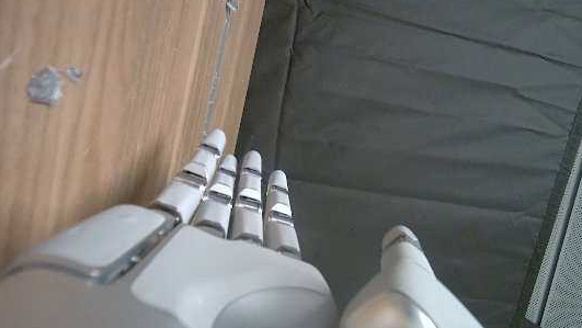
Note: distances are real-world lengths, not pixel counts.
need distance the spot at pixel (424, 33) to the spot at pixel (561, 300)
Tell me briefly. Approximately 1403 mm.
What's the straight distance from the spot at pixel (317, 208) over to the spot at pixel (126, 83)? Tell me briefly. approx 503 mm
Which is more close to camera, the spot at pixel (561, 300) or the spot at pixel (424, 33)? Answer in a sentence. The spot at pixel (424, 33) is closer to the camera.
